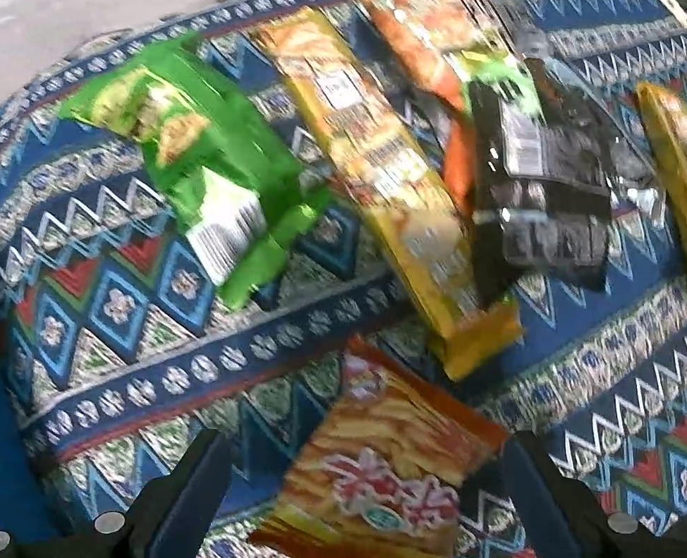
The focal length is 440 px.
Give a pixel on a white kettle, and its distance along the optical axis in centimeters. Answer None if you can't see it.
None

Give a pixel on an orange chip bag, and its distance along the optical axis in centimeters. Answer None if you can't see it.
(382, 470), 12.5 cm

